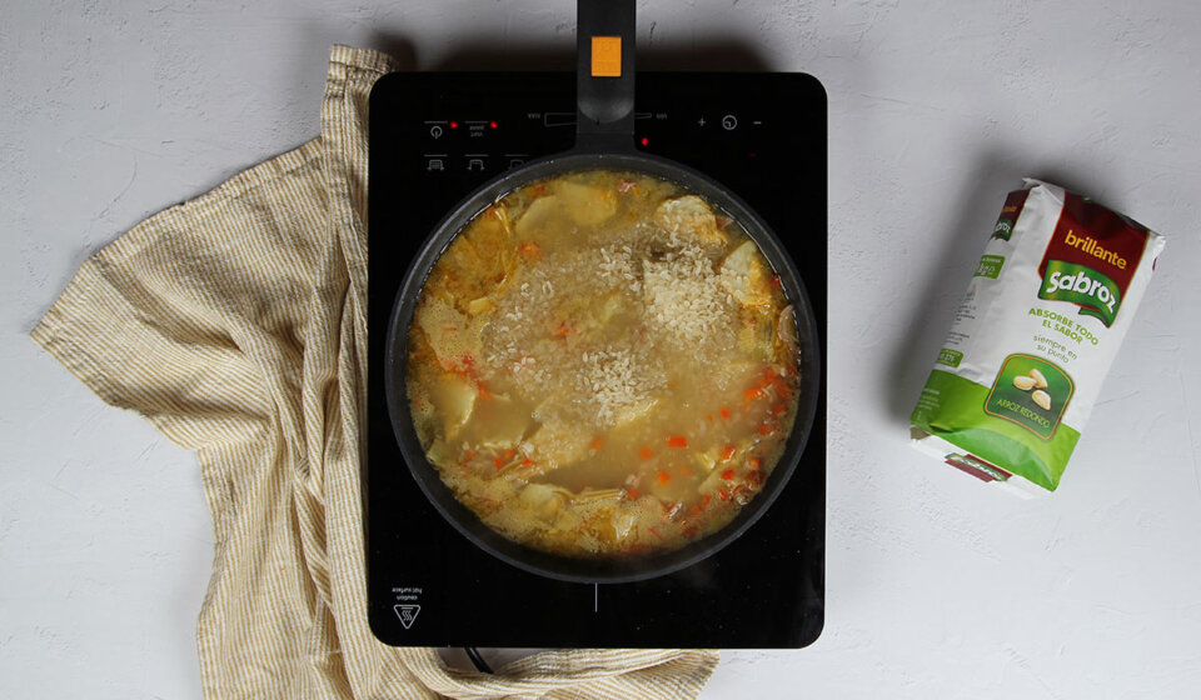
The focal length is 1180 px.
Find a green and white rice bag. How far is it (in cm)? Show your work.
Pixel: (1035, 338)
Edge pixels: (972, 473), (1095, 203)
Size in the image = sqrt((1095 - 972)**2 + (473 - 203)**2) = 297 px
Physical size ~ 17.5 cm
Depth = focal length * physical size / size in the image = 1180 * 17.5 / 297 = 69.5 cm
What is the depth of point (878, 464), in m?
0.75
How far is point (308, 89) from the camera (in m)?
0.75
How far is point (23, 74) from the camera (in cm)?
76.2
